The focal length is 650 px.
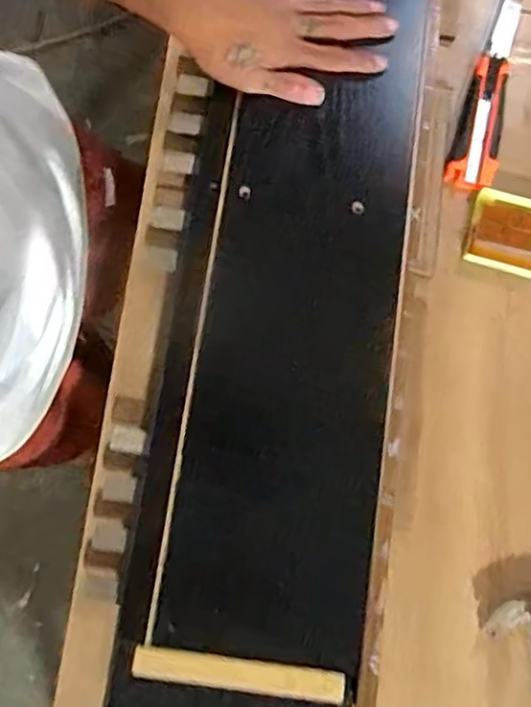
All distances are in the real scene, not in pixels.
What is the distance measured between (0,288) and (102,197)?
262mm

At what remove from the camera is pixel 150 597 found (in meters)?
0.509

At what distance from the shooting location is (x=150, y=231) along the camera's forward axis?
0.552 m

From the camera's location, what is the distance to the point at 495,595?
0.522 meters

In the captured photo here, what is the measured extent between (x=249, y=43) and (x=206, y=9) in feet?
0.138

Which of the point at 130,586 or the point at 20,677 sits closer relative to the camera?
the point at 130,586

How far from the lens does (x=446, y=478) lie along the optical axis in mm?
546

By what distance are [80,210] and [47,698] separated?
1.190 metres

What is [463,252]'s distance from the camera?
546mm

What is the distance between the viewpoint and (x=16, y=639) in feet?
4.696

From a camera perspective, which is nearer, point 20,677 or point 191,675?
point 191,675

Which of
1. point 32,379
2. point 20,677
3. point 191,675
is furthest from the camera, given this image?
point 20,677

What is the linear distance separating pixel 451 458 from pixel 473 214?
21.0 cm

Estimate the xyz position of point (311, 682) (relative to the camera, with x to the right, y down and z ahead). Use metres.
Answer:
(0.034, 0.230, 0.489)

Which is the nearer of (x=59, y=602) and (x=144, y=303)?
(x=144, y=303)

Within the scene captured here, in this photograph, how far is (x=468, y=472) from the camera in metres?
0.545

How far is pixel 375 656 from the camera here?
0.493 m

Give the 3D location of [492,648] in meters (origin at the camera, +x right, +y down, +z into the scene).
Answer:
(0.173, 0.221, 0.516)

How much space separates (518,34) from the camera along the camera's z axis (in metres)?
0.579

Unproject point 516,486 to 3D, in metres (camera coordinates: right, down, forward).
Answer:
(0.206, 0.106, 0.538)

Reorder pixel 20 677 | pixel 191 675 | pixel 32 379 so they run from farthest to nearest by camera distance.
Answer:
1. pixel 20 677
2. pixel 32 379
3. pixel 191 675

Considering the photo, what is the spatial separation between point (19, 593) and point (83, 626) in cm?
105.7

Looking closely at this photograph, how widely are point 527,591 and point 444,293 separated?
242 mm
